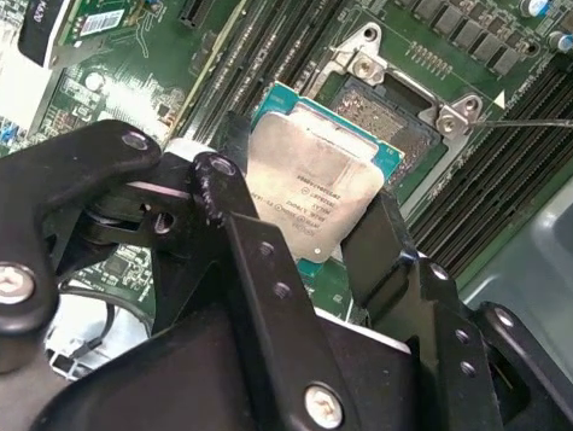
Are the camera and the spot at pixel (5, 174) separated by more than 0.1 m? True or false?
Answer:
False.
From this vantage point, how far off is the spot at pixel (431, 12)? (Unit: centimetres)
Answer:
19.6
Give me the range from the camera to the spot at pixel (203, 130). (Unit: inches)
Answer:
8.8
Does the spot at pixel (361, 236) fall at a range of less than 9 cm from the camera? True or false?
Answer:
False.
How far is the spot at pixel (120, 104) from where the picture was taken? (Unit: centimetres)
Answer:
22.1
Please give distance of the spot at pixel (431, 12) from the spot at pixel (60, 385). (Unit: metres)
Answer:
0.193
